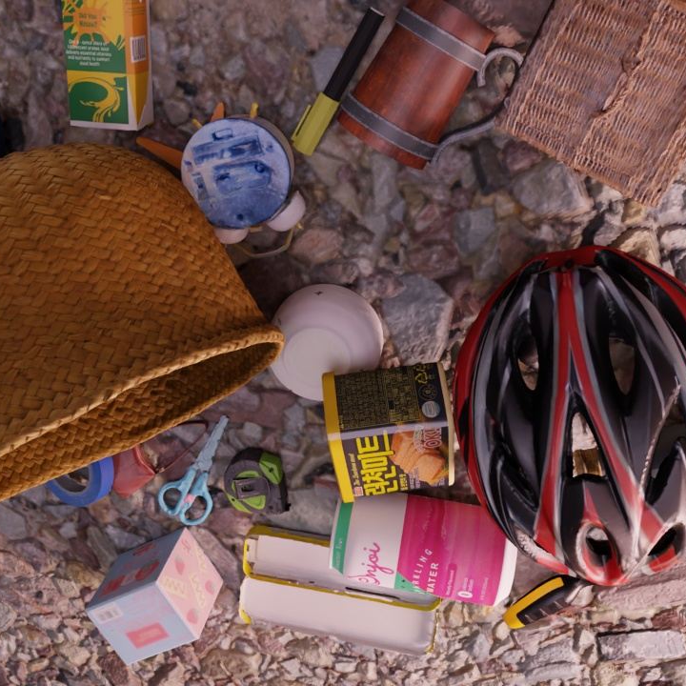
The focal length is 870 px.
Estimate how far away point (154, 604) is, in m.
0.854
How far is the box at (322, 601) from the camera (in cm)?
90.0
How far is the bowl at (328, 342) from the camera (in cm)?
77.5
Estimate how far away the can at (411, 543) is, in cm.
81.7
